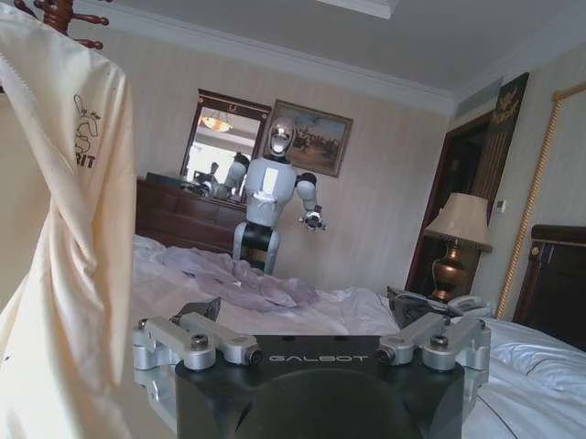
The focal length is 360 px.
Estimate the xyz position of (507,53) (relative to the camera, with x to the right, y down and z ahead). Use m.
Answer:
(1.678, -1.296, 2.704)

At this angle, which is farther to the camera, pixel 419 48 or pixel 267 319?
pixel 419 48

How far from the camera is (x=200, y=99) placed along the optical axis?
3.52 metres

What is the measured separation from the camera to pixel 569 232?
1647 mm

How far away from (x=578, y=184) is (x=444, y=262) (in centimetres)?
86.0

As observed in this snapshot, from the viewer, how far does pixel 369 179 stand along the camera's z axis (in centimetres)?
363.7

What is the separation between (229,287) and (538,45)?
268.9 centimetres

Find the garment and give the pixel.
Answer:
(69, 230)

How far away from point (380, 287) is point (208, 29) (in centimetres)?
311.4

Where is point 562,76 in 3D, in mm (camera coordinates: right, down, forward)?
(1619, -864, 2087)

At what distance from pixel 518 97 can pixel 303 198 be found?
1.71 meters

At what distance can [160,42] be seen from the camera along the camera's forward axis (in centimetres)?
355.1

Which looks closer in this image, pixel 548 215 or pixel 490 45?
pixel 548 215

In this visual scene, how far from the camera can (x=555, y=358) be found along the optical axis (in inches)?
46.95

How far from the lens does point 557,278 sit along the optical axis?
1.68m

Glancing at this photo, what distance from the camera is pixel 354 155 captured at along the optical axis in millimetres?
3626

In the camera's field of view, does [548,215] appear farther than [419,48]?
No

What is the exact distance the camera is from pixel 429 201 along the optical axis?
3597 mm
